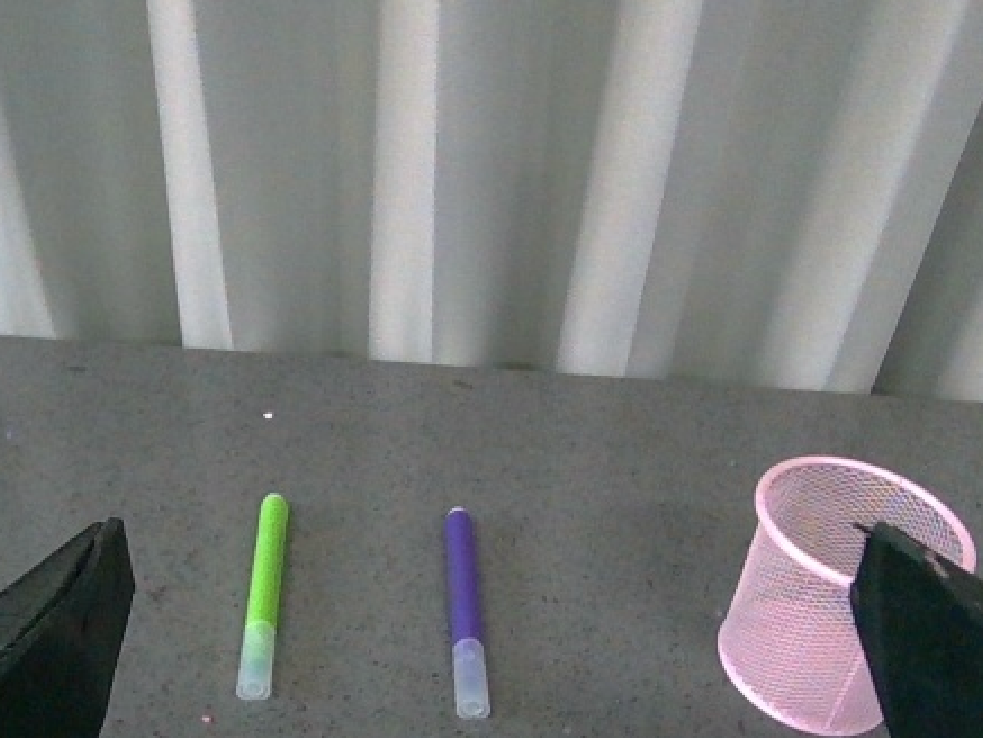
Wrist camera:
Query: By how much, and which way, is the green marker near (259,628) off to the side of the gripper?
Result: 3.1 in left
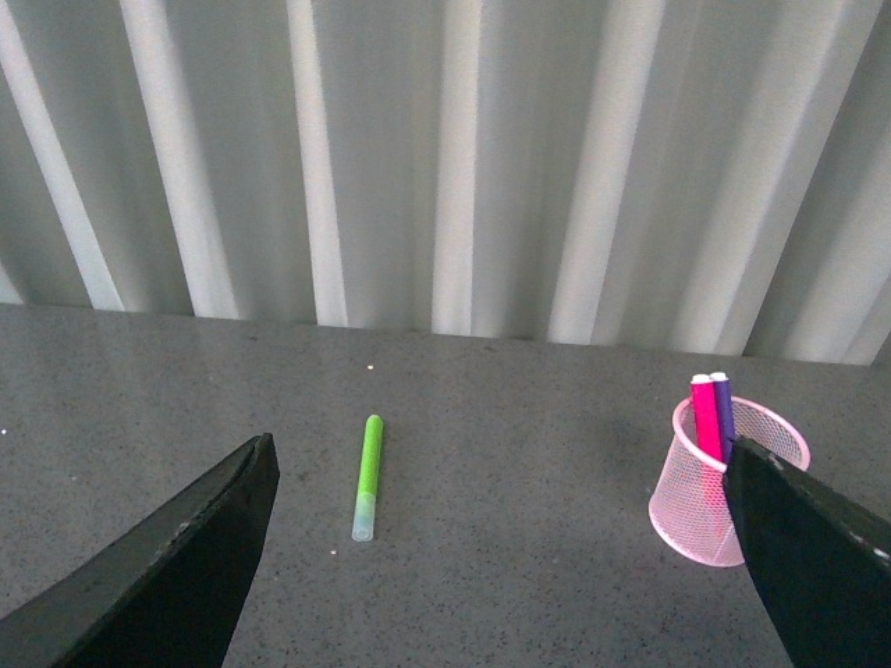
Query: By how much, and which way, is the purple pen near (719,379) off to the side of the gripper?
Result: 7.0 in right
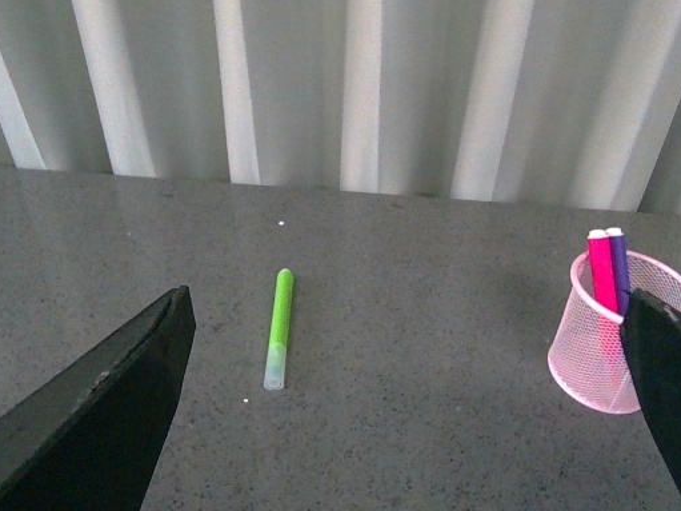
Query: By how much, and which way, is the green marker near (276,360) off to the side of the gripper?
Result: 2.8 in left
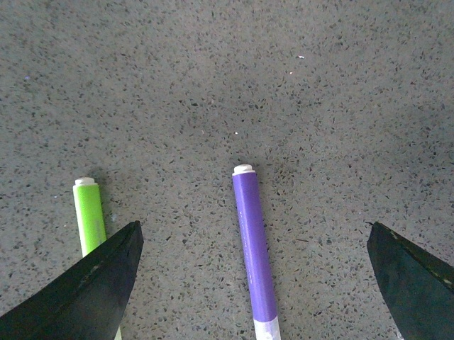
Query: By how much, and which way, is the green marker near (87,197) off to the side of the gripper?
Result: 3.8 in left
